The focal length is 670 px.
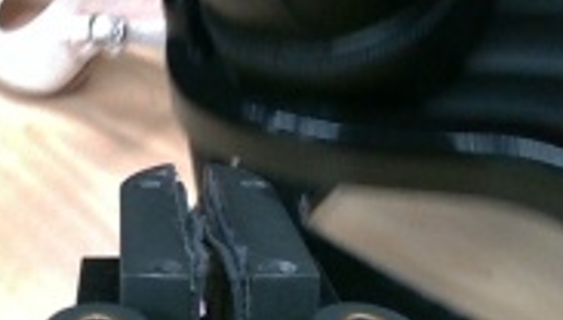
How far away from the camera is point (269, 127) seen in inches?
7.81

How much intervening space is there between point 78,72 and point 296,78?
0.718ft

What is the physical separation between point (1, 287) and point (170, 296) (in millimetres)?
241

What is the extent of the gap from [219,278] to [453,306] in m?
0.19

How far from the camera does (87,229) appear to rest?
1.014 feet

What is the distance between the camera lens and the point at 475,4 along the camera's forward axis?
0.18 meters

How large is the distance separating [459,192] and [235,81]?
0.07 m

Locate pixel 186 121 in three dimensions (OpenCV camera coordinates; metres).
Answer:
(-0.032, -0.013, 0.220)

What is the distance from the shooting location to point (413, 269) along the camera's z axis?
28.6 centimetres

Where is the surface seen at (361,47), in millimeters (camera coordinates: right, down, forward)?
(19, -29, 180)

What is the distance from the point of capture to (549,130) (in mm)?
177

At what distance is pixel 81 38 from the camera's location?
34.0 centimetres

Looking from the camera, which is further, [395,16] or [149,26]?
[149,26]

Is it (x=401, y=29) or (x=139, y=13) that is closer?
(x=401, y=29)

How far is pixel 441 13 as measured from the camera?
178 millimetres

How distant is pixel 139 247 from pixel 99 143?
280 millimetres

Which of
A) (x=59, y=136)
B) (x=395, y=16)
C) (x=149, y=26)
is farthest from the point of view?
(x=59, y=136)

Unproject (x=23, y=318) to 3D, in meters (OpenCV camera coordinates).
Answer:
(-0.112, 0.069, 0.274)

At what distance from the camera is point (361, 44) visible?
0.18 m

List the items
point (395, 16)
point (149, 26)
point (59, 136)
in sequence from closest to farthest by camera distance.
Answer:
point (395, 16) < point (149, 26) < point (59, 136)

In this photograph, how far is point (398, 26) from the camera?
0.18 metres

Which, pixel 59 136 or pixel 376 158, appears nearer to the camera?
pixel 376 158

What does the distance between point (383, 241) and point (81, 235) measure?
136 millimetres
